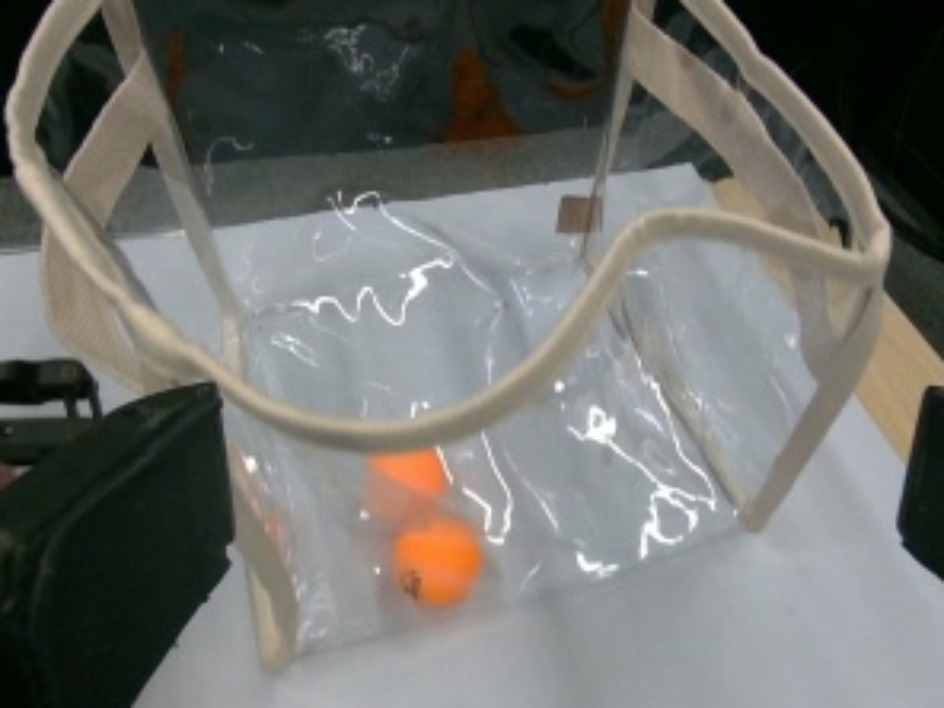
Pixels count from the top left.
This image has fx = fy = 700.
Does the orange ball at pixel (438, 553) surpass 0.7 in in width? yes
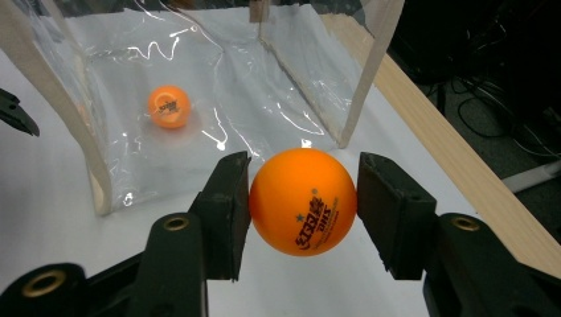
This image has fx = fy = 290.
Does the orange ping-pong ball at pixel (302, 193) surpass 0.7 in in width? yes
